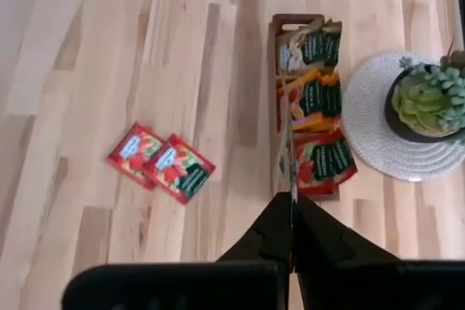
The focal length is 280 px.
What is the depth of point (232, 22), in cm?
42.7
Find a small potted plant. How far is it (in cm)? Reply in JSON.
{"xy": [443, 98], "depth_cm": 31.3}
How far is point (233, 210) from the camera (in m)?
0.368
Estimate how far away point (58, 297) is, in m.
0.336
